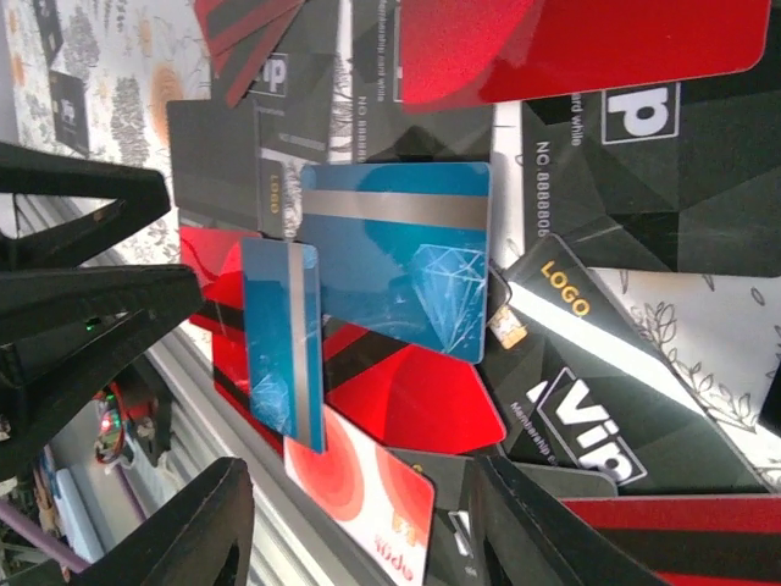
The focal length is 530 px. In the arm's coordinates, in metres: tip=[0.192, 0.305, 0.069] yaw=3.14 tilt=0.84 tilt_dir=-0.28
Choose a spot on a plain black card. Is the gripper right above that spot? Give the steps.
Plain black card: pixel (662, 164)
Going straight down, the gripper lands at: (546, 388)
Gap right in the image ≈ 0.021 m
Gap up in the image ≈ 0.056 m
Image right, in the arm's axes = (cos(yaw), sin(yaw)) = (cos(3.14), sin(3.14)) = (-1.000, 0.002)
Image up, in the arm's axes = (-sin(yaw), cos(yaw)) = (-0.002, -1.000)
Move = gap right × image right + gap up × image up = 0.021 × (-1.000, 0.002) + 0.056 × (-0.002, -1.000) = (-0.021, -0.056) m
Goal = tip + move = (0.192, 0.305) + (-0.021, -0.056) = (0.171, 0.249) m
Length of the move = √((-0.021)² + (-0.056)²) = 0.060 m
Lined up (within 0.02 m)? 0.060 ≥ 0.02, so no
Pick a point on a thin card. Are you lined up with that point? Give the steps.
Thin card: pixel (281, 263)
Going straight down, the gripper lands at: (546, 388)
Gap right in the image ≈ -0.116 m
Gap up in the image ≈ 0.020 m
Image right, in the arm's axes = (cos(yaw), sin(yaw)) = (cos(3.14), sin(3.14)) = (-1.000, 0.002)
Image up, in the arm's axes = (-sin(yaw), cos(yaw)) = (-0.002, -1.000)
Move = gap right × image right + gap up × image up = -0.116 × (-1.000, 0.002) + 0.020 × (-0.002, -1.000) = (0.116, -0.020) m
Goal = tip + move = (0.192, 0.305) + (0.116, -0.020) = (0.308, 0.285) m
Length of the move = √(0.116² + (-0.020)²) = 0.118 m
Lined up (within 0.02 m)? 0.118 ≥ 0.02, so no
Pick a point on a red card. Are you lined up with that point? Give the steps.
Red card: pixel (489, 51)
Going straight down, the gripper lands at: (546, 388)
Gap right in the image ≈ -0.020 m
Gap up in the image ≈ 0.083 m
Image right, in the arm's axes = (cos(yaw), sin(yaw)) = (cos(3.14), sin(3.14)) = (-1.000, 0.002)
Image up, in the arm's axes = (-sin(yaw), cos(yaw)) = (-0.002, -1.000)
Move = gap right × image right + gap up × image up = -0.020 × (-1.000, 0.002) + 0.083 × (-0.002, -1.000) = (0.020, -0.083) m
Goal = tip + move = (0.192, 0.305) + (0.020, -0.083) = (0.212, 0.222) m
Length of the move = √(0.020² + (-0.083)²) = 0.085 m
Lined up (within 0.02 m)? 0.085 ≥ 0.02, so no
